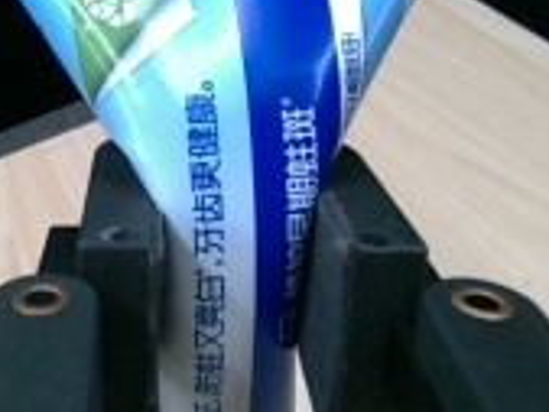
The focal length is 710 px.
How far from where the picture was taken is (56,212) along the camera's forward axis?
1.197ft

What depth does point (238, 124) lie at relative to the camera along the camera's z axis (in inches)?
3.21

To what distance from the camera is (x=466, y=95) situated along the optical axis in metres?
0.426

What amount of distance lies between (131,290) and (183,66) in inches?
1.01

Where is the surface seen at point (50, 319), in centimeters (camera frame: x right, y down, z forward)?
(-2.1, 1.1, 6.5)

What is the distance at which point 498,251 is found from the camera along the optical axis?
0.351 m

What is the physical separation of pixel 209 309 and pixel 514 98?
371 mm

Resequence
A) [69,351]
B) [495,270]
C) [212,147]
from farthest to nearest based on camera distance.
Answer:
1. [495,270]
2. [212,147]
3. [69,351]

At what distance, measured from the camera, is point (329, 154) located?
0.285ft

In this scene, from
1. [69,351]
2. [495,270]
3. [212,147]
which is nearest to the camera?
[69,351]

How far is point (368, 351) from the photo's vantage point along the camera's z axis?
0.262ft

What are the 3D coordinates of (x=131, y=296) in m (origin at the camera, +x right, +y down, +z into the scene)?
(-0.016, 0.010, 0.076)

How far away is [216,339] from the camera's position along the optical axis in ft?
0.294

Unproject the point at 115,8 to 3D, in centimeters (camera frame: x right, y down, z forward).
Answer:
(-1.8, -2.3, 7.7)

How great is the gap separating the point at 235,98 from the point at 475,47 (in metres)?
0.407

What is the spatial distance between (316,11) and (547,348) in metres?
0.042

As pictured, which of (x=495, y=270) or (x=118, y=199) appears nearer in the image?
(x=118, y=199)

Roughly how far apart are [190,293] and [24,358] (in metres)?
0.030

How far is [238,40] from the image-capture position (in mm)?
80

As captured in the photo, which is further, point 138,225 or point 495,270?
point 495,270

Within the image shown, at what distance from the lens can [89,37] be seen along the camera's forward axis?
7.8cm

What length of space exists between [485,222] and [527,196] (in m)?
0.029
